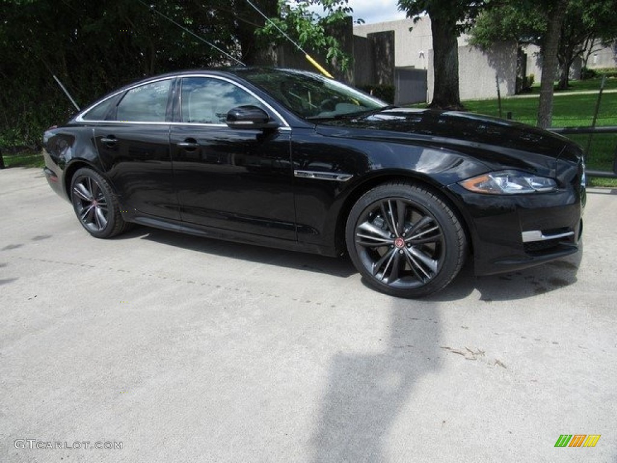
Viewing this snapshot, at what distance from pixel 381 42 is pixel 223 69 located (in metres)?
18.7

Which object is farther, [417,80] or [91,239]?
[417,80]

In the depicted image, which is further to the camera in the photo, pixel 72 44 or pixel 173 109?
pixel 72 44

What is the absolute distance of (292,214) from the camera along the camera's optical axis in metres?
3.79

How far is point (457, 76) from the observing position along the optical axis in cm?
1484

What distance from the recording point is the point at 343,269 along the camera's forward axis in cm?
416

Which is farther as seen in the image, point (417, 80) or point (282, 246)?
point (417, 80)

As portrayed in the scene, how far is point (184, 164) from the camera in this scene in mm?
4246

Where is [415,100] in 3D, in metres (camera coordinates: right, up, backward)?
(6.26, 7.67, -29.23)

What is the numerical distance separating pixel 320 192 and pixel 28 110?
38.5 feet

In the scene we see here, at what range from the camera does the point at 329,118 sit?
3.91 m

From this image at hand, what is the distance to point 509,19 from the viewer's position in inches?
1297

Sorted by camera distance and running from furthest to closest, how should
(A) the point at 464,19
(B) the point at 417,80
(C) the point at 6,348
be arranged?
(B) the point at 417,80, (A) the point at 464,19, (C) the point at 6,348

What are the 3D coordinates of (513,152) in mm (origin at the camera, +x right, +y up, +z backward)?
(1312, 504, -3205)

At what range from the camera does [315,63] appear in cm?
669

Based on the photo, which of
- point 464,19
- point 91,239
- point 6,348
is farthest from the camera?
point 464,19

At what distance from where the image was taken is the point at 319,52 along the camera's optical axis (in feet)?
30.7

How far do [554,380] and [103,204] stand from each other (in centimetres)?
438

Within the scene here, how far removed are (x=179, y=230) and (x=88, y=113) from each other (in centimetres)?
173

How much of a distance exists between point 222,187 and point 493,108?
1658 centimetres

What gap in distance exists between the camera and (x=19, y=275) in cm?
447

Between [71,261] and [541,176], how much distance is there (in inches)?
161

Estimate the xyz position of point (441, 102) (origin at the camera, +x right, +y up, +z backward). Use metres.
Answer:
(3.97, 3.84, -14.86)
